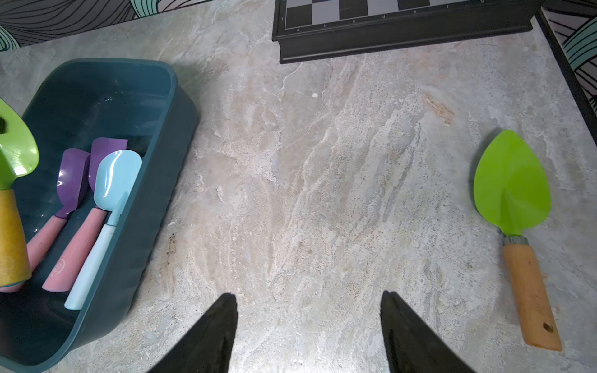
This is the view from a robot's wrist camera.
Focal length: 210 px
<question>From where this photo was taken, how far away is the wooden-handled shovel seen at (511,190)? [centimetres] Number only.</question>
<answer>22.4</answer>
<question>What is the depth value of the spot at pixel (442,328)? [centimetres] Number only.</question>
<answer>21.2</answer>
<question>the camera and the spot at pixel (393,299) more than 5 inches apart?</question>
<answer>No</answer>
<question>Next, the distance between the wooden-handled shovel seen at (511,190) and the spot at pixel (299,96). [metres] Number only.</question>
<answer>0.277</answer>
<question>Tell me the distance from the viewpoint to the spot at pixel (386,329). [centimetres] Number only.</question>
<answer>9.4</answer>
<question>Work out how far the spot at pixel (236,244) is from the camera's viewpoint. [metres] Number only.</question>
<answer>0.269</answer>
